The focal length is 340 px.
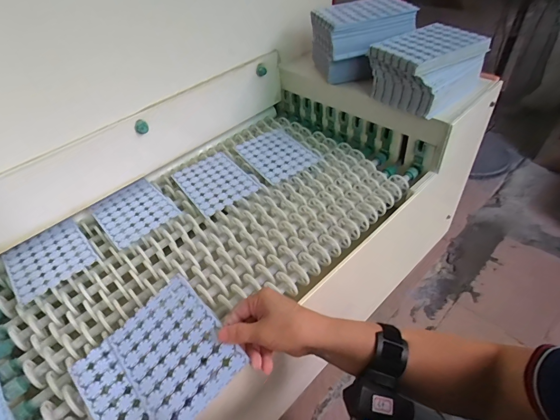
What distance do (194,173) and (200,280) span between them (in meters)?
0.248

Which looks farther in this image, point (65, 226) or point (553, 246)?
point (553, 246)

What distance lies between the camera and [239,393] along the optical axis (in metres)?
0.491

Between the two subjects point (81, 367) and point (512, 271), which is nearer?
point (81, 367)

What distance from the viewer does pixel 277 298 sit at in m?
0.386

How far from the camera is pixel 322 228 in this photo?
0.551 meters

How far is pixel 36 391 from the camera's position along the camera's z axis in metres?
0.424

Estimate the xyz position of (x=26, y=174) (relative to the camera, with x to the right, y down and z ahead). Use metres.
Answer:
(-0.411, -0.058, 0.550)

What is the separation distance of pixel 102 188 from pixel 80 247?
0.129 meters

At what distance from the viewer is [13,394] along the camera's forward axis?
0.411m

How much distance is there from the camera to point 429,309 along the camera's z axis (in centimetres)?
142.1

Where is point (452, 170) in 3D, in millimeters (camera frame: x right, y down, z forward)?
(459, -105, 904)

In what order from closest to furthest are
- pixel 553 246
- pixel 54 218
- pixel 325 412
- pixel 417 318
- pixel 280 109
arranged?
pixel 54 218
pixel 280 109
pixel 325 412
pixel 417 318
pixel 553 246

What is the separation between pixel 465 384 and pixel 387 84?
1.533 feet

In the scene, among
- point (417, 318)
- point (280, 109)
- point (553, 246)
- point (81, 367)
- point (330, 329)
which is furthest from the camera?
point (553, 246)

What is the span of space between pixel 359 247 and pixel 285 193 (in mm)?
175

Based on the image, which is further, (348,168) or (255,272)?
(348,168)

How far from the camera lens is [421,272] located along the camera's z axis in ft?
5.077

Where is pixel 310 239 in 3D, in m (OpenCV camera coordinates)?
(0.049, 0.048, 0.554)

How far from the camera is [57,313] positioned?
0.486 meters

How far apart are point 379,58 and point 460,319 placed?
47.26 inches

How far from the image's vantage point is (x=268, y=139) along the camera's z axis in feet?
2.402

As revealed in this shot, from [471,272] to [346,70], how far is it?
126.0 cm
